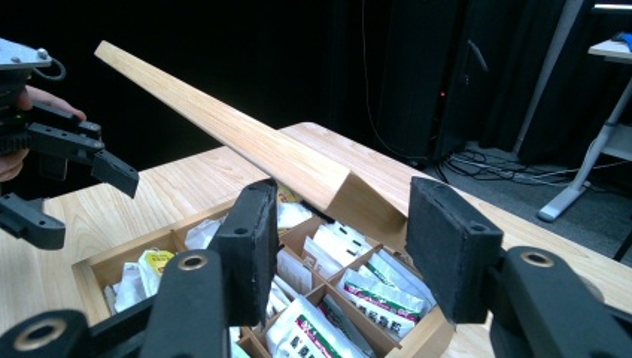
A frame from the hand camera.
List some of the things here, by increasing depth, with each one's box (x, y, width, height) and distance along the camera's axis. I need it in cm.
- wooden compartment box: [73, 201, 382, 157], 22.0 cm
- white tea packet: [265, 295, 97, 63], 22.2 cm
- white tea packet: [337, 270, 89, 67], 23.5 cm
- white tea packet: [317, 294, 59, 64], 25.4 cm
- white tea packet: [115, 263, 33, 49], 26.0 cm
- yellow packet: [145, 251, 29, 25], 27.5 cm
- white tea packet: [277, 249, 36, 45], 28.0 cm
- white tea packet: [301, 237, 42, 42], 28.9 cm
- white tea packet: [185, 216, 40, 35], 31.0 cm
- white tea packet: [277, 203, 36, 27], 33.9 cm
- yellow packet: [277, 183, 26, 20], 37.7 cm
- white standing desk: [538, 40, 94, 182], 156.9 cm

